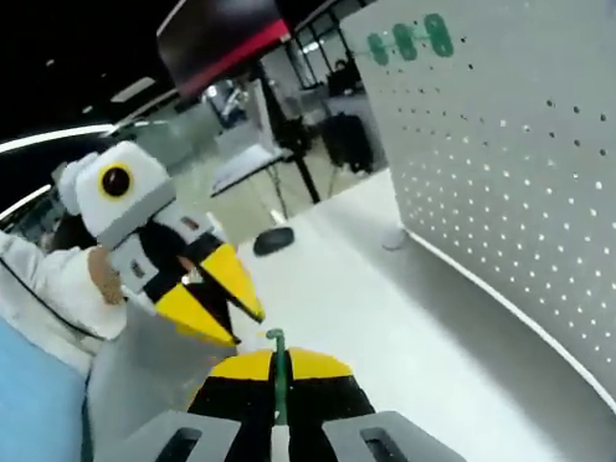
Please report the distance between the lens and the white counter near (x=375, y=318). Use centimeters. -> 34.4 cm
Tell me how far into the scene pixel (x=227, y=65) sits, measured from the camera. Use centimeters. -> 64.2 cm
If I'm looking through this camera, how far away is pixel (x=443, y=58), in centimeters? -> 19.0 cm
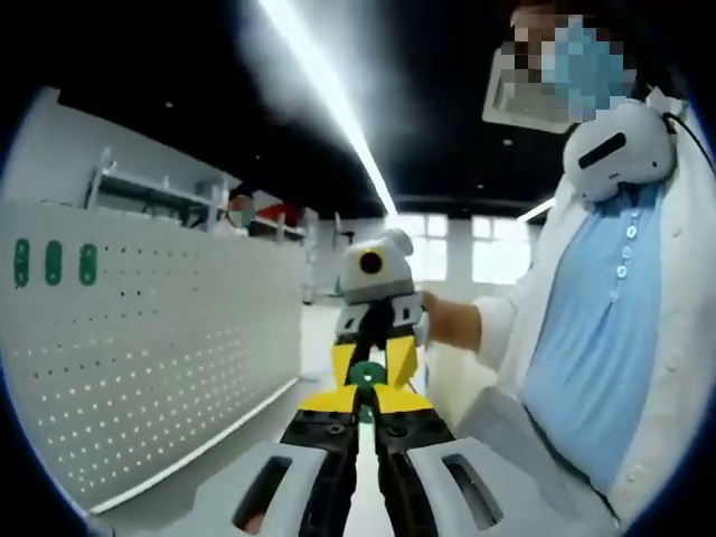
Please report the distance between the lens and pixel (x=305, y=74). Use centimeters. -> 149.1 cm
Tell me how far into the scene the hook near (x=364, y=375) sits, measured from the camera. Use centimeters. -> 13.9 cm
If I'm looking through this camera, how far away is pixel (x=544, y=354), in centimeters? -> 17.4 cm
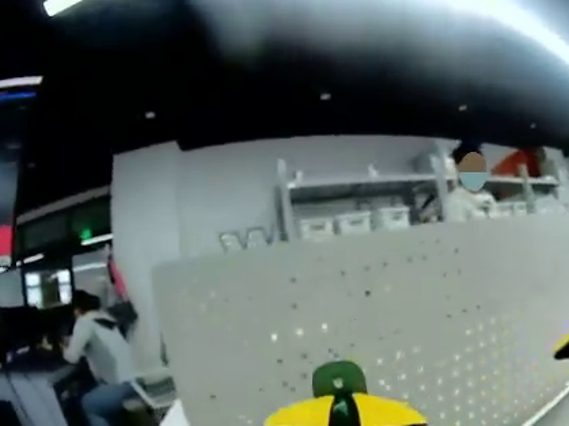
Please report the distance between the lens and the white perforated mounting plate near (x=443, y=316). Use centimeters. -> 28.2 cm
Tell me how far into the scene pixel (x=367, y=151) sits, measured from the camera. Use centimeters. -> 318.8 cm
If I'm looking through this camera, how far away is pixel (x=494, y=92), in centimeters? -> 231.9 cm
